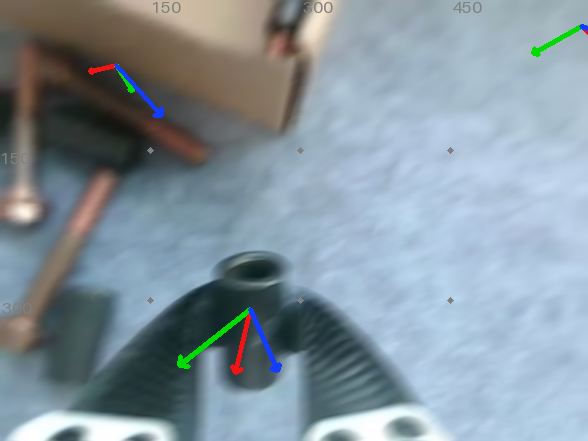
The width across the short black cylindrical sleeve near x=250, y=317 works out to 0.015 meters.
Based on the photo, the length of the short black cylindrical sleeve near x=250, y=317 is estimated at 0.038 meters.
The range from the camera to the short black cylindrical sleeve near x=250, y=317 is 0.103 meters.
